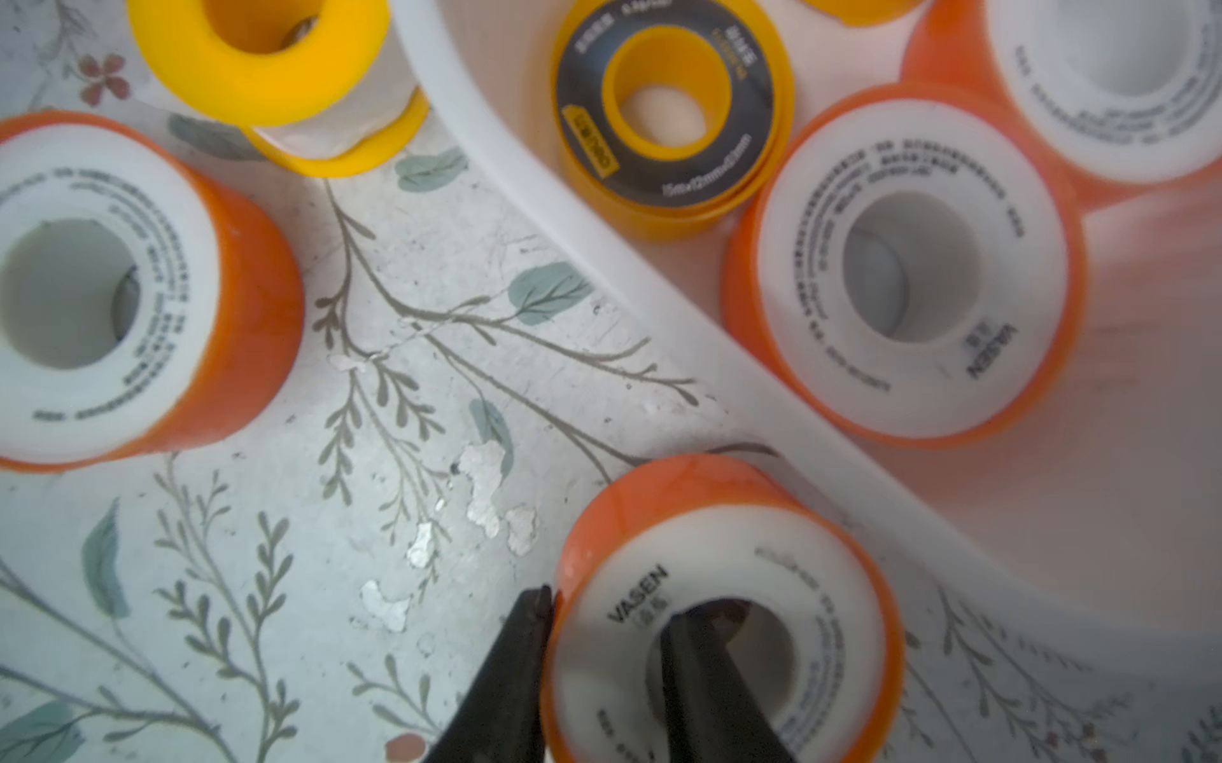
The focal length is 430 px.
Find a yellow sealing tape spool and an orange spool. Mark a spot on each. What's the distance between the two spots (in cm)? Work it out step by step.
Yellow sealing tape spool: pixel (706, 49), depth ≈ 9.7 cm
Orange spool: pixel (180, 258), depth ≈ 9.1 cm
Offset in the image plane ≈ 12.3 cm
Depth offset = 9.7 - 9.1 = 0.6 cm
Total distance = √(offset in the image plane² + depth offset²) = √(12.3² + 0.6²) = 12.3 cm
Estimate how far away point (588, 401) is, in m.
0.116
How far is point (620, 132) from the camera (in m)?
0.095
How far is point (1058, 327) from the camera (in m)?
0.090
